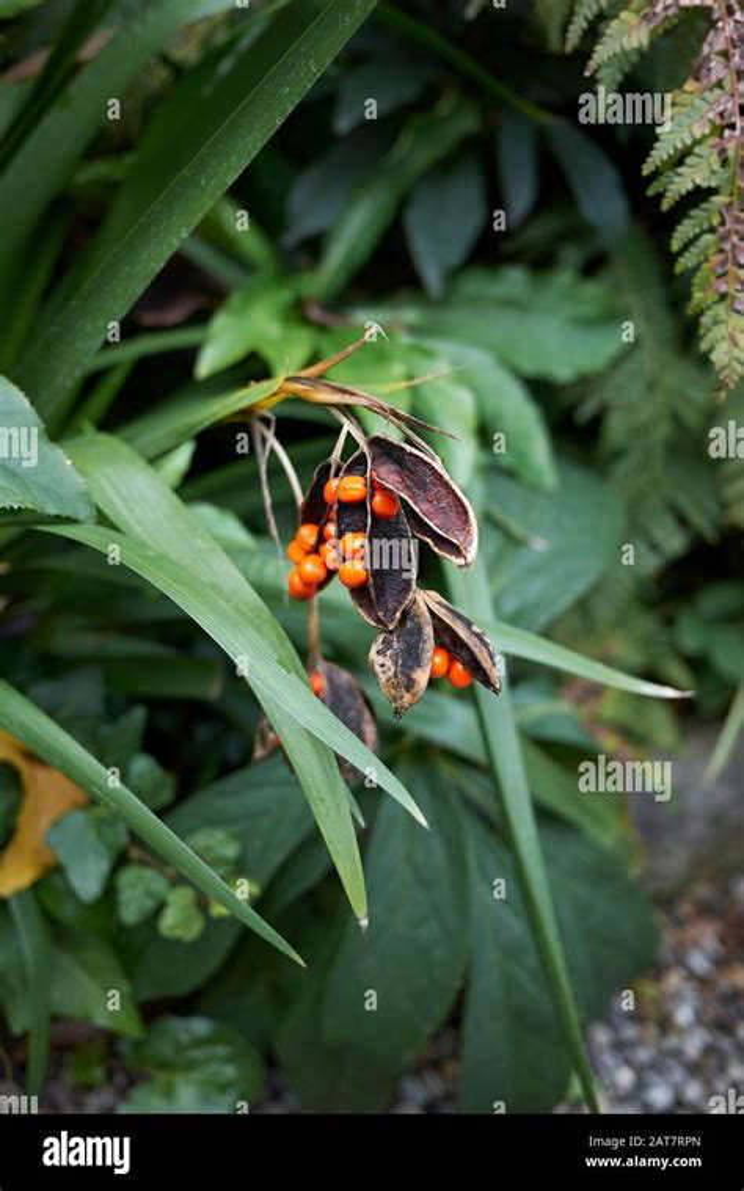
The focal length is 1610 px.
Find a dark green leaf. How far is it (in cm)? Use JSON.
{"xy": [444, 218], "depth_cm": 64.4}
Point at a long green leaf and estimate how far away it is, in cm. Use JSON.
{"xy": [525, 832], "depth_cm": 49.4}
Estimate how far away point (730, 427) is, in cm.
66.5
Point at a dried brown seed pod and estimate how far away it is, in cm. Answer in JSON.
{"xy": [379, 553], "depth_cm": 40.5}
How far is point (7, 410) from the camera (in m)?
0.43
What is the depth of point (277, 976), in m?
0.63
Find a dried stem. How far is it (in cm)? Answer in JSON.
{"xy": [264, 487], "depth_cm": 43.4}
